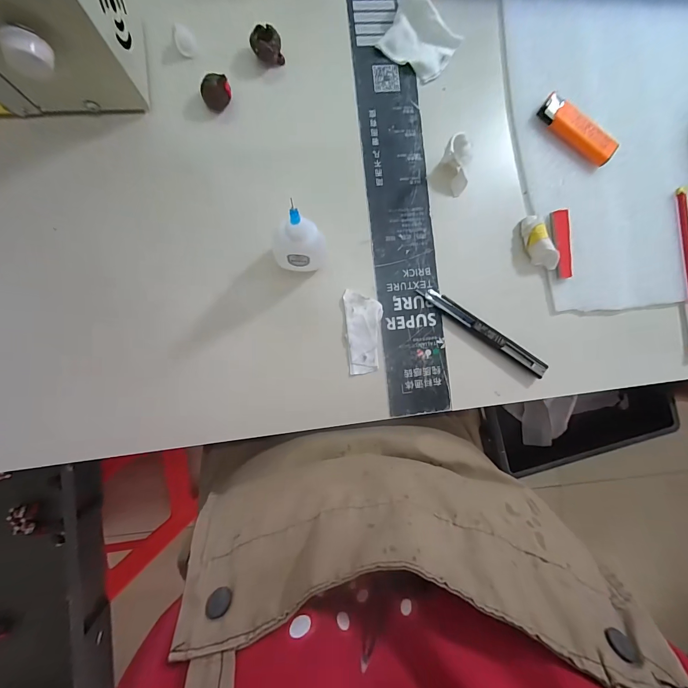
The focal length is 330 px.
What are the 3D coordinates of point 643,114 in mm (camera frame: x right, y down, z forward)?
(296, -227, 328)

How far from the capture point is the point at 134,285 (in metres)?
0.283

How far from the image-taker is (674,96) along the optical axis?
33.1 centimetres

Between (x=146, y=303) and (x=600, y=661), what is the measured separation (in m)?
0.361

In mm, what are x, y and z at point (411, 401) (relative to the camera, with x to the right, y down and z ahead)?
(63, 54, 312)

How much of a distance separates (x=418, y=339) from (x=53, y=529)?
0.669 meters

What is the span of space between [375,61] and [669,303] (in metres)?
0.372

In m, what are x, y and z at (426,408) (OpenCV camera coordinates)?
(0.077, 0.061, 0.314)

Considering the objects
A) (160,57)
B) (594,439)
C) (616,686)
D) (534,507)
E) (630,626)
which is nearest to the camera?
(616,686)

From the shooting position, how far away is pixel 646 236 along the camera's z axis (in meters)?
0.326

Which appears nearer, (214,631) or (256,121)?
(214,631)

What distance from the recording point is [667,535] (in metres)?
1.413

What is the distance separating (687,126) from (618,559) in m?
1.995

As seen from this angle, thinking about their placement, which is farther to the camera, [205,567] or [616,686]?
[205,567]

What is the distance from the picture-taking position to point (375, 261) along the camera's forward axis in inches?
12.23

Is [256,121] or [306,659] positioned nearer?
[306,659]

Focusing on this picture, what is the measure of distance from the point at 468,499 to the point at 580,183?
0.321m

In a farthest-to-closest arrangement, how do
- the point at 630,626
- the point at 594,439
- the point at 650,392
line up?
1. the point at 594,439
2. the point at 650,392
3. the point at 630,626

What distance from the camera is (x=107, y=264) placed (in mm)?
280

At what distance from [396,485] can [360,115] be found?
31.9 centimetres

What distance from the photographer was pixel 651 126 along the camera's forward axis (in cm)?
32.9

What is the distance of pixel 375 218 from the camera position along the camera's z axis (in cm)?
31.1

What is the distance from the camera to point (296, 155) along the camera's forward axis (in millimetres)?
311
